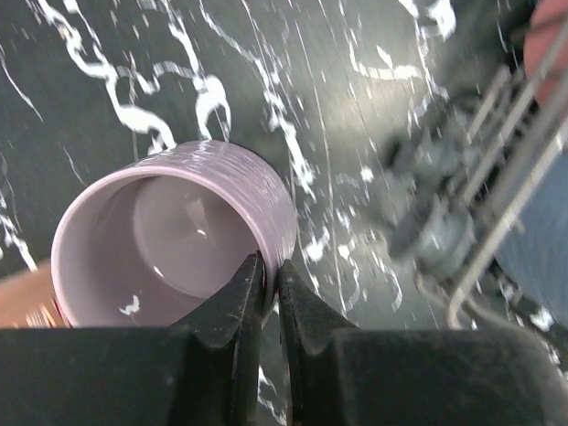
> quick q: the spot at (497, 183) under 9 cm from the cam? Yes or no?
no
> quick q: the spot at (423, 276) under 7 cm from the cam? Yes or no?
no
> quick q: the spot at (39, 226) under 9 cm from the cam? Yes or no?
no
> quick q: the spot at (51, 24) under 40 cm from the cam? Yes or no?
yes
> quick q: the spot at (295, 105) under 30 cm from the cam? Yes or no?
yes
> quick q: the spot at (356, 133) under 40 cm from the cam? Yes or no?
yes
